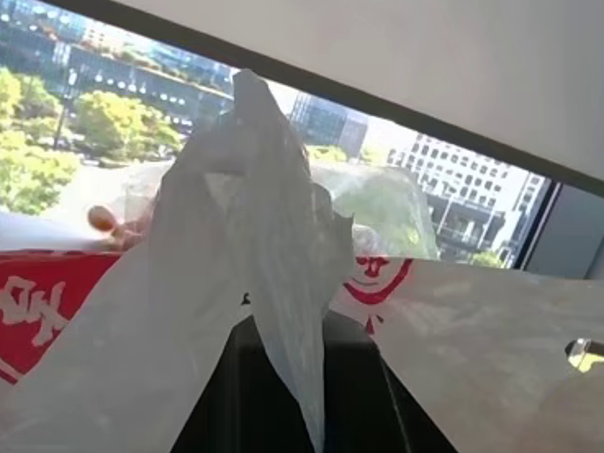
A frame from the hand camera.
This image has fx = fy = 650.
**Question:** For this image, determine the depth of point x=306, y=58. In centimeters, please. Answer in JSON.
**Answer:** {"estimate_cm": 77.7}

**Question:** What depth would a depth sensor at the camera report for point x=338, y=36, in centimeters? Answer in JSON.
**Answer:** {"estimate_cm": 77.9}

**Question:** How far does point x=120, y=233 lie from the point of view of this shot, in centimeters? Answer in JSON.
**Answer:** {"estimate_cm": 58.5}

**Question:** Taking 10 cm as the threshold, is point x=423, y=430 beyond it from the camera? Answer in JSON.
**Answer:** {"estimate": false}

